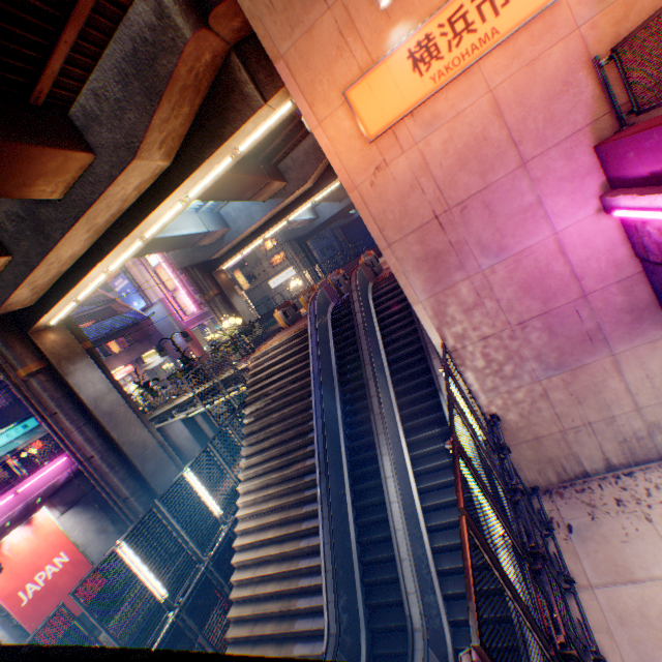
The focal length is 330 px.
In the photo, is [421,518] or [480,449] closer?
[480,449]

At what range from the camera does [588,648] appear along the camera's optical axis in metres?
5.63

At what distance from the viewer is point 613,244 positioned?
654cm

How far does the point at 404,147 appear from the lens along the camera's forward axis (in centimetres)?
689

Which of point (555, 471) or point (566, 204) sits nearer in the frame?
point (566, 204)

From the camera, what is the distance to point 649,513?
6.95m

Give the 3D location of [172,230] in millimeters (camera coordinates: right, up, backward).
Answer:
(-8994, 5713, -18750)

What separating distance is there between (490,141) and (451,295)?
3.14 m

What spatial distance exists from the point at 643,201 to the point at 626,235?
5.41ft

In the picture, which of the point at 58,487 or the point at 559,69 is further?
the point at 58,487

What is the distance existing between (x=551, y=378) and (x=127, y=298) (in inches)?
1689

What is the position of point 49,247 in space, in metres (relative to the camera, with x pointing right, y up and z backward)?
(-9.21, 2.72, -10.82)

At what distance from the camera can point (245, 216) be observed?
76.7 feet

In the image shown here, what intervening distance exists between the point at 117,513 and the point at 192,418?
6509mm

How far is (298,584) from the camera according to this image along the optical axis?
8.77 metres

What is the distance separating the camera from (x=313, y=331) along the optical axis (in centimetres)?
1254

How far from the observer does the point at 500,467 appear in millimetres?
6863

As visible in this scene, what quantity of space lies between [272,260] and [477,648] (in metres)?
62.0

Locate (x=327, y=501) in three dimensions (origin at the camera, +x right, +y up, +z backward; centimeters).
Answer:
(-9, -444, -864)

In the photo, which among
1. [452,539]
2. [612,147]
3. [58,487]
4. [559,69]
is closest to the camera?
[612,147]

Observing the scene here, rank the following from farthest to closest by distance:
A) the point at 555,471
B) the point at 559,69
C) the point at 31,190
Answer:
the point at 31,190 > the point at 555,471 > the point at 559,69

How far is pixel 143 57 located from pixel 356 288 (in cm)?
858

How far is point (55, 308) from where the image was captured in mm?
13891
